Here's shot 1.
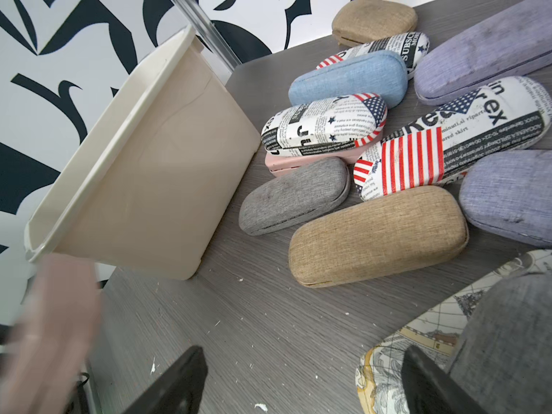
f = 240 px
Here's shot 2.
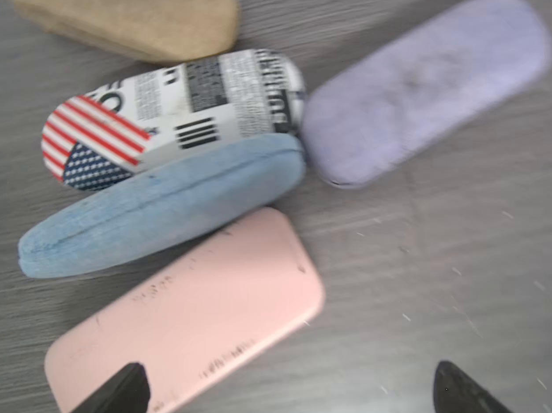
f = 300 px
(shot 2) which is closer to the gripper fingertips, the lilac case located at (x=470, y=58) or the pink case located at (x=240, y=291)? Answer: The pink case.
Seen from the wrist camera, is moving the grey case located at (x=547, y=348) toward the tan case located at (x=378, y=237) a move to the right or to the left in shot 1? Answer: Left.
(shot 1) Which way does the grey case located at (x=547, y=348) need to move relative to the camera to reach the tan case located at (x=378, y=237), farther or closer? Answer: Farther.
